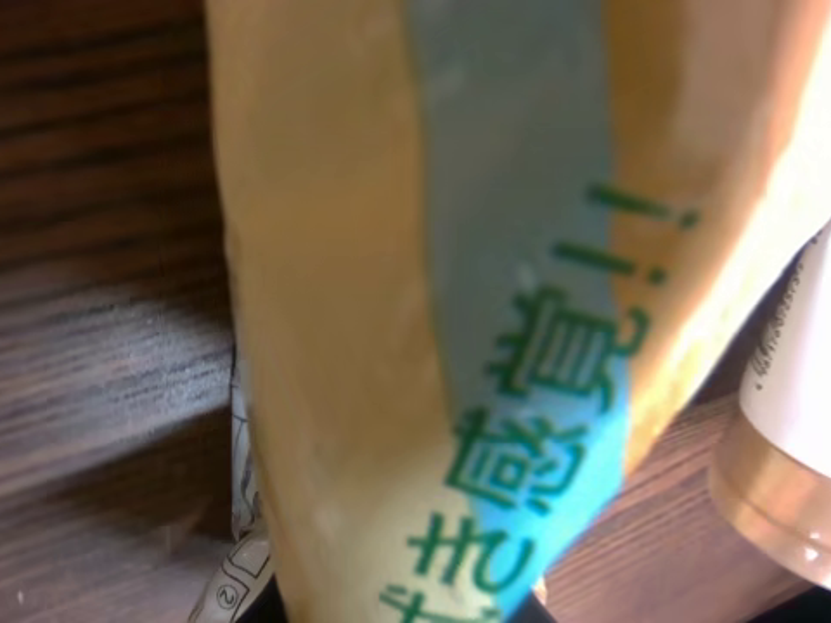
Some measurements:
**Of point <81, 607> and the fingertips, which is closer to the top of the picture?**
the fingertips

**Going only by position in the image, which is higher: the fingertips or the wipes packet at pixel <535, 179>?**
the wipes packet at pixel <535, 179>

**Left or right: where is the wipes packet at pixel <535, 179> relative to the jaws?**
right

